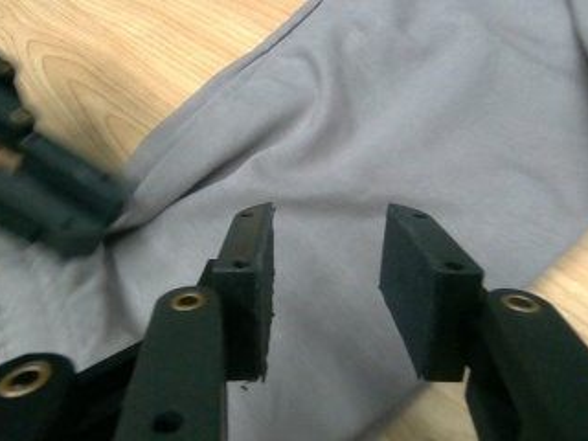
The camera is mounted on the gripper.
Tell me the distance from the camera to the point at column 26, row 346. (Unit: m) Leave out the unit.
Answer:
0.149
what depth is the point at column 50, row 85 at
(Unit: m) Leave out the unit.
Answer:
0.245
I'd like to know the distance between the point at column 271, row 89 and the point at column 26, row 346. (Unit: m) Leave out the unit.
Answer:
0.163
